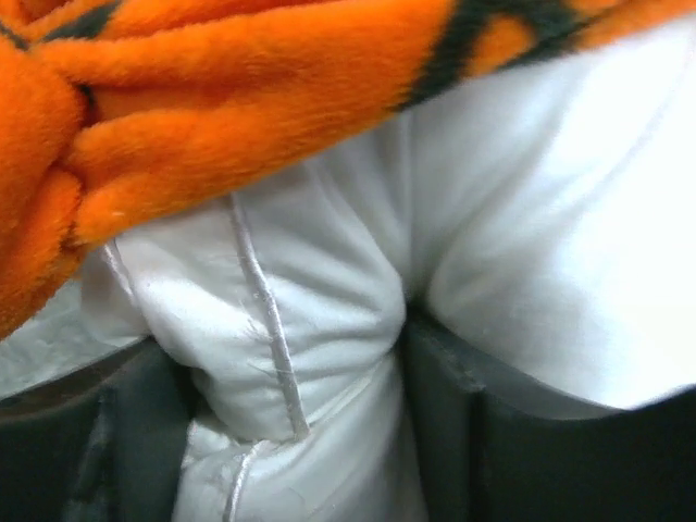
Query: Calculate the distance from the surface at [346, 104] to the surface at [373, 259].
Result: Straight line: 3.6 centimeters.
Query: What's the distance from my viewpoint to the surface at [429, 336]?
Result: Close to 11.4 centimeters.
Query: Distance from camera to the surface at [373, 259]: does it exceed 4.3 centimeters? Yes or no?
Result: Yes
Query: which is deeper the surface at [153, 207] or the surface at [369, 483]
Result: The farther one is the surface at [369, 483].
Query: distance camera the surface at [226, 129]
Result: 7.8 centimeters.
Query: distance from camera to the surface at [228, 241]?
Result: It's about 8.9 centimeters away.
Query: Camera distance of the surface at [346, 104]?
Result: Depth: 7.5 centimeters.
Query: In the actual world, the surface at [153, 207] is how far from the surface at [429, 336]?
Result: 6.8 centimeters or so.
